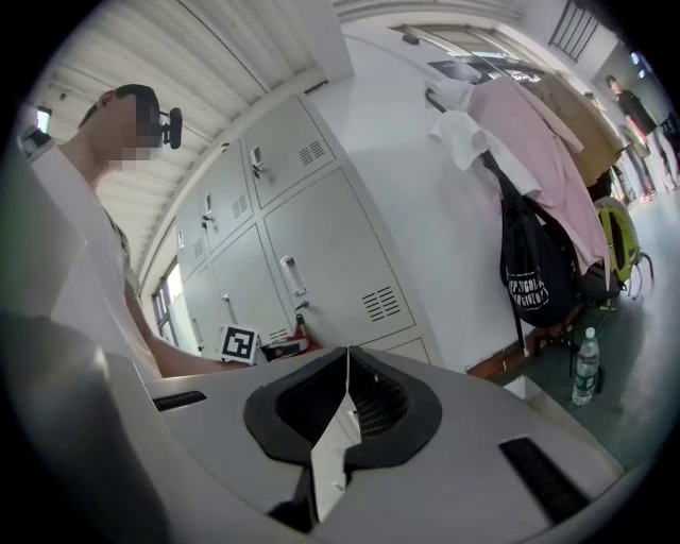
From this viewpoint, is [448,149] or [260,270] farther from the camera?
[448,149]

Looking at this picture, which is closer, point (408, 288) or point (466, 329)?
point (408, 288)

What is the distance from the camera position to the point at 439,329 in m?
0.679

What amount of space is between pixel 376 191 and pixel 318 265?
60.4cm

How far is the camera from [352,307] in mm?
358

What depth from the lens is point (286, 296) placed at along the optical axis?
40.5cm

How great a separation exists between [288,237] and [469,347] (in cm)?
92.9

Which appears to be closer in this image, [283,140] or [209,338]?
[283,140]

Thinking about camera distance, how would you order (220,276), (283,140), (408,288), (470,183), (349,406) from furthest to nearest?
(470,183), (220,276), (283,140), (349,406), (408,288)

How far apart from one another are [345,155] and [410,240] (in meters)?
0.501

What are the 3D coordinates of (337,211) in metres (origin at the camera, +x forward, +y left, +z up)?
(0.370, 0.015, 0.139)

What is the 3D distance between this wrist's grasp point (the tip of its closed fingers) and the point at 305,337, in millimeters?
292

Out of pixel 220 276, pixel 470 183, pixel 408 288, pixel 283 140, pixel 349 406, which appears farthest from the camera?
pixel 470 183

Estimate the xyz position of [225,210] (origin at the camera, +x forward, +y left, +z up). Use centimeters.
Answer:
(47.9, 42.0, 21.1)

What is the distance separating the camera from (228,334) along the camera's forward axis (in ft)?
0.798

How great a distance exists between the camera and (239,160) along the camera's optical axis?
47.5 cm

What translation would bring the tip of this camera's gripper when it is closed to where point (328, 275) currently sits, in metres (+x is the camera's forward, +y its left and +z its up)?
(0.267, 0.028, 0.040)

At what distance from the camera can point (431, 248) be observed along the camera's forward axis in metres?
0.696

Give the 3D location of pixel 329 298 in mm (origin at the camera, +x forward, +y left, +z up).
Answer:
(372, 32, -65)

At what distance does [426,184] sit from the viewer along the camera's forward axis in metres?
0.701

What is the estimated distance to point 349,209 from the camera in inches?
14.26

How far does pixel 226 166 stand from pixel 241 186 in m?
0.180

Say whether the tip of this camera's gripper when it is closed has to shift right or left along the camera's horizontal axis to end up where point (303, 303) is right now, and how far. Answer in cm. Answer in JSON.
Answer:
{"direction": "left", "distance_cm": 9.3}

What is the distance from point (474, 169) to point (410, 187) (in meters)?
0.371

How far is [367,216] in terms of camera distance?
35.2cm

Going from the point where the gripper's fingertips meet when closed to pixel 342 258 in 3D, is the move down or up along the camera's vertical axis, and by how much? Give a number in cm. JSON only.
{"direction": "up", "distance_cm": 7.9}

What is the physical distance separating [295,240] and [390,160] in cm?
73.2
